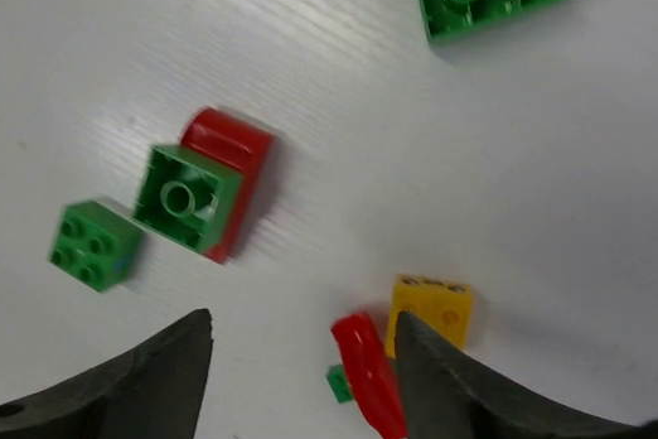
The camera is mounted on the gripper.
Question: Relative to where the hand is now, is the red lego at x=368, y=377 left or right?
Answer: right

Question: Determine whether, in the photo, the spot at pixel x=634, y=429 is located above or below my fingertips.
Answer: below

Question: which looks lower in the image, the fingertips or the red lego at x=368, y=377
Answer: the red lego at x=368, y=377

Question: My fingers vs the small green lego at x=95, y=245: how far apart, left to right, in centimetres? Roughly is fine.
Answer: left 10 centimetres

